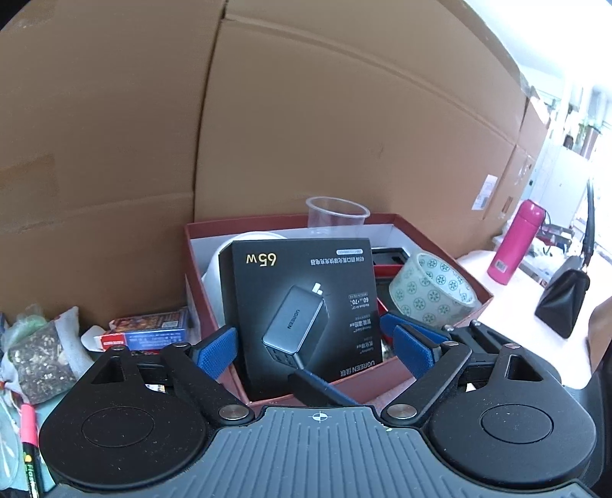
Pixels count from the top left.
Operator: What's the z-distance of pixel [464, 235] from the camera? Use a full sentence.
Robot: The depth of pixel [464, 235] is 628 mm.
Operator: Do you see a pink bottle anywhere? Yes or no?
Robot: Yes.
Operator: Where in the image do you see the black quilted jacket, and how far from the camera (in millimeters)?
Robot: The camera can't see the black quilted jacket from here.
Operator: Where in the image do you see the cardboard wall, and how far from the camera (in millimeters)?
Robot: [306, 115], 251 mm
